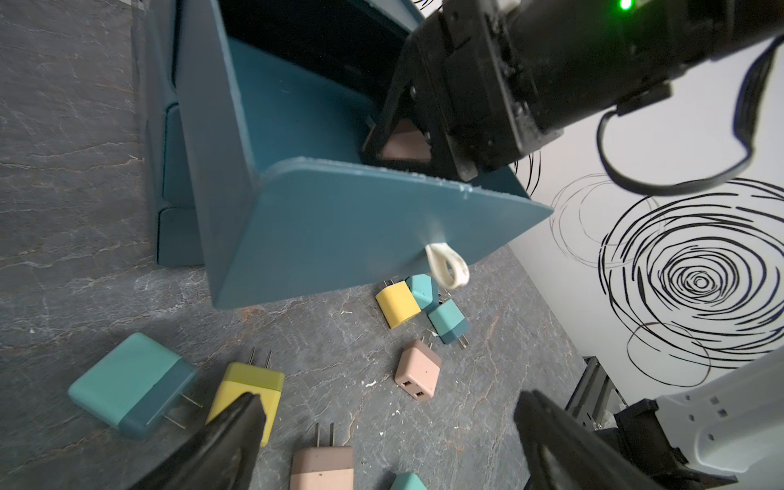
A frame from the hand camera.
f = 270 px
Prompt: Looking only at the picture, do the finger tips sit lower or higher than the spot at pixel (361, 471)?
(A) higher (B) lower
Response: (A)

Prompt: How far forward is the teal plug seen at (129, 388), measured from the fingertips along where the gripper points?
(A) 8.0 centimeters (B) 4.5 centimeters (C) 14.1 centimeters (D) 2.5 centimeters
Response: (B)

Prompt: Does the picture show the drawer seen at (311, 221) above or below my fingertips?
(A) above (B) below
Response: (A)

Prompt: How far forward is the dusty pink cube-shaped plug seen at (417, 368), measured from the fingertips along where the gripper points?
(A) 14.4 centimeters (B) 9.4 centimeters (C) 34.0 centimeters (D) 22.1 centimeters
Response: (A)

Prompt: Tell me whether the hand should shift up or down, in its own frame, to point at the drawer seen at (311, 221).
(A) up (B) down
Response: (A)

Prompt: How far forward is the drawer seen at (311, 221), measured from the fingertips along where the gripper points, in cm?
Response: 1.0 centimeters

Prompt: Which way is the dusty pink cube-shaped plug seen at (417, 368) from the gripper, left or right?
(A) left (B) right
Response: (B)

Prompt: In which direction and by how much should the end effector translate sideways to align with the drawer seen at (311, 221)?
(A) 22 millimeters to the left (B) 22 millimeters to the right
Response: (A)

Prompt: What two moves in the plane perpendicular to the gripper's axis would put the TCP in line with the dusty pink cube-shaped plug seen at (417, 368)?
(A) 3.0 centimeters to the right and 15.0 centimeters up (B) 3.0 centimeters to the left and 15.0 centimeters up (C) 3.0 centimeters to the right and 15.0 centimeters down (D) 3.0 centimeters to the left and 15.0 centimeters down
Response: (C)

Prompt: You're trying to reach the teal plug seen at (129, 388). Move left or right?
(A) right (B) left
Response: (B)

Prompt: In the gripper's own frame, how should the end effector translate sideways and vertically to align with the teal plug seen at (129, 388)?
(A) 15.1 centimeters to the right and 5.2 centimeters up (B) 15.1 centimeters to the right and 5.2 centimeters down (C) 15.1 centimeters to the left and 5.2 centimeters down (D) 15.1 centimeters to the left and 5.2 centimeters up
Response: (C)

